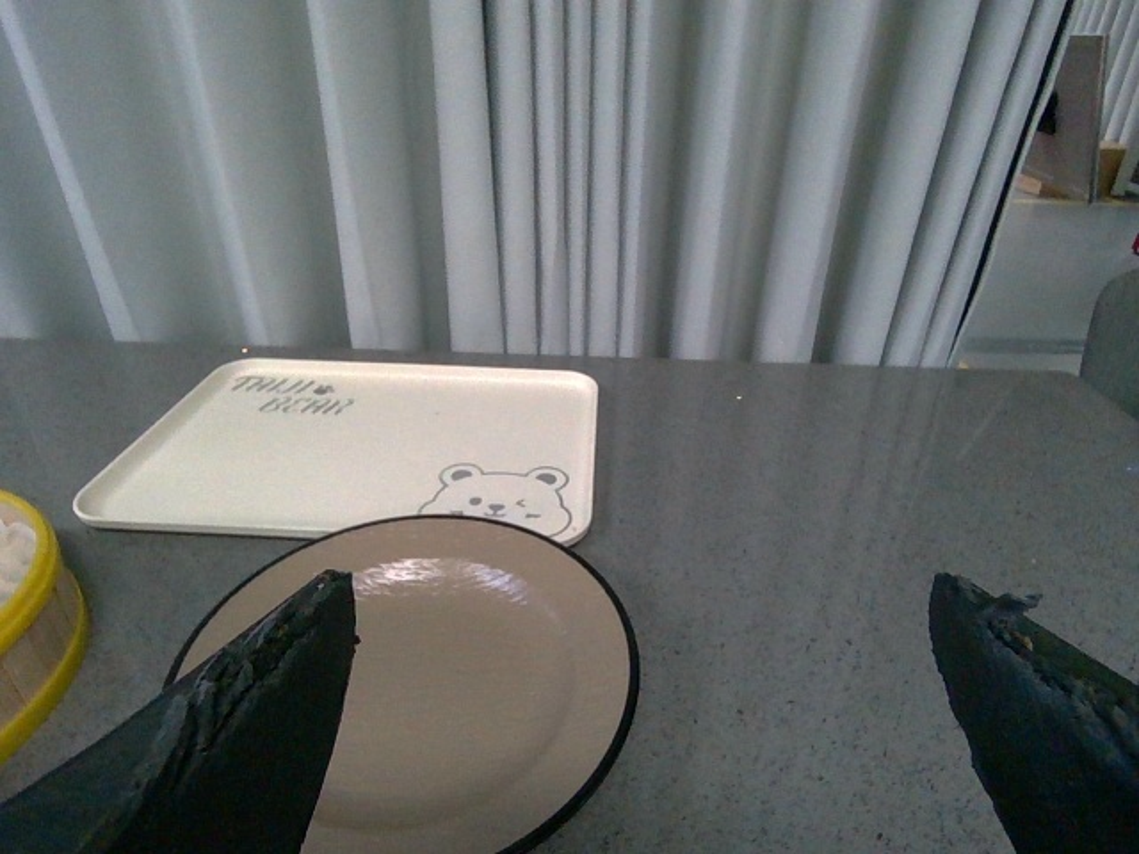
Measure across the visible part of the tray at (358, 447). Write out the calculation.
Actual size ≈ 37.3 cm
Opposite edges: (134, 443), (595, 459)
Apparent size = √((595 - 134)² + (459 - 443)²) = 461 px
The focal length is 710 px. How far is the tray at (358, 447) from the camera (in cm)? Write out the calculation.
Depth = focal length · actual size / apparent size = 710 · 37.3 / 461 = 57.4 cm
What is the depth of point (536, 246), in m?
0.700
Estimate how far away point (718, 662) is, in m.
0.395
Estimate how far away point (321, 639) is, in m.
0.089
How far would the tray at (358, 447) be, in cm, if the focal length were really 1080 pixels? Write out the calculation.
Depth = focal length · actual size / apparent size = 1080 · 37.3 / 461 = 87.4 cm
